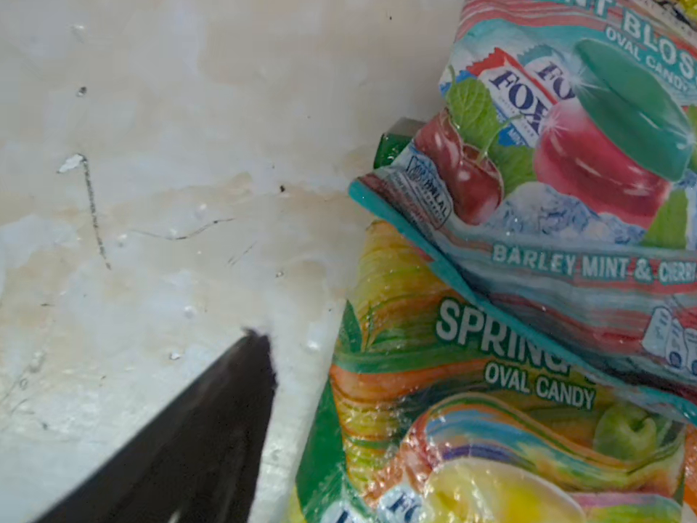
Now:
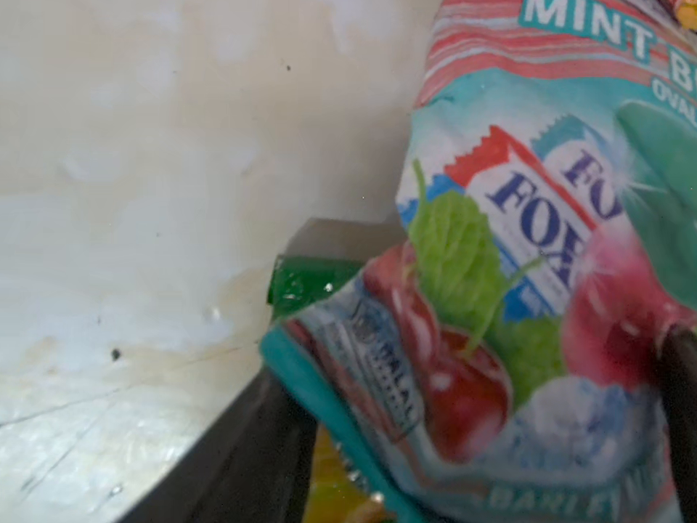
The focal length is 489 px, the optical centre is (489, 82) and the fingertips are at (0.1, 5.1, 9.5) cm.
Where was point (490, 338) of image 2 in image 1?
[490, 153]
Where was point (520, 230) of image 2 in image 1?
[508, 99]
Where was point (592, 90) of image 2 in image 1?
[562, 32]
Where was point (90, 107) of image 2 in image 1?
[272, 34]
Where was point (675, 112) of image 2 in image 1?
[621, 48]
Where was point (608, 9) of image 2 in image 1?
out of view
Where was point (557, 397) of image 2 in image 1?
[530, 192]
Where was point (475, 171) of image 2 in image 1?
[483, 69]
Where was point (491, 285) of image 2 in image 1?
[491, 125]
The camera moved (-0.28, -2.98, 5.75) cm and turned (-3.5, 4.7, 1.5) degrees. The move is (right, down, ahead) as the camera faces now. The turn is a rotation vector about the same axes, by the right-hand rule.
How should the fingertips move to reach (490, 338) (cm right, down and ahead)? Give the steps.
Same point in image 1: (490, 153)
Lens distortion: small
Without the rotation = (490, 153) rotated by (3.5, -4.7, -1.5) degrees = (451, 123)
Shift in y = 123 - 338 = -215 px
Pixels from centre = 123 - 82 = 41 px
Depth = (focal length · move down - pixels from centre · move ahead) / shift = (489 · (-2.98) - 41 · 5.75) / (-215) = (-1457.22 - 235.75) / (-215) = -1692.97 / (-215) = 7.9 cm
Right of the camera ≈ 0.0 cm
Down from the camera ≈ 3.9 cm
Offset = (right, down, depth) - fingertips = (0.0, 3.9, 7.9) - (0.1, 5.1, 9.5) = (-0.1, -1.2, -1.6) cm
Is that point where the fingertips would close? maybe
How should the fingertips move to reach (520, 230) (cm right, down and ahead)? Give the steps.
Same point in image 1: (508, 99)
Lens distortion: small
Without the rotation = (508, 99) rotated by (3.5, -4.7, -1.5) degrees = (468, 69)
Shift in y = 69 - 230 = -161 px
Pixels from centre = 69 - 82 = -13 px
Depth = (focal length · move down - pixels from centre · move ahead) / shift = (489 · (-2.98) - (-13) · 5.75) / (-161) = (-1457.22 - (-74.75)) / (-161) = -1382.47 / (-161) = 8.6 cm
Right of the camera ≈ 0.5 cm
Down from the camera ≈ 2.4 cm
Offset = (right, down, depth) - fingertips = (0.5, 2.4, 8.6) - (0.1, 5.1, 9.5) = (0.4, -2.7, -0.9) cm
Is that point where the fingertips would close? no
